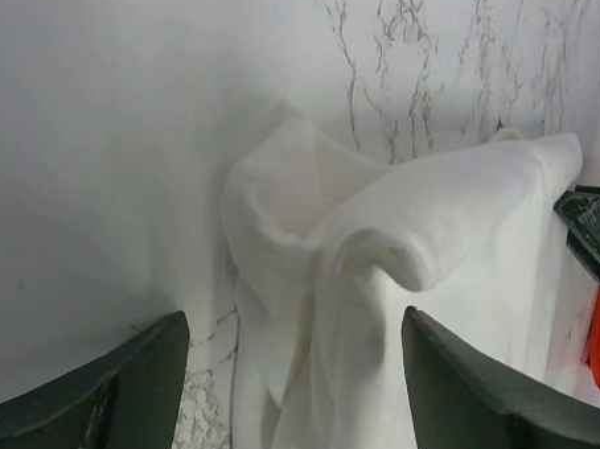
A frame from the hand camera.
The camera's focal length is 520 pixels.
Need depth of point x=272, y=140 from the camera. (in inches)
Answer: Seen from the camera, point x=272, y=140 lies at a depth of 6.3 in.
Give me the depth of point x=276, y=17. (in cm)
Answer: Point x=276, y=17 appears at a camera distance of 15.3 cm.
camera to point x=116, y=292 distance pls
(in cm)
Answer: The depth of point x=116, y=292 is 13.5 cm.
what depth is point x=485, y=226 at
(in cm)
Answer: Point x=485, y=226 has a depth from the camera of 17.6 cm.
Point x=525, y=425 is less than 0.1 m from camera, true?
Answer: Yes
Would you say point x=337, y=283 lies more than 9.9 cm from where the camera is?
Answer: Yes
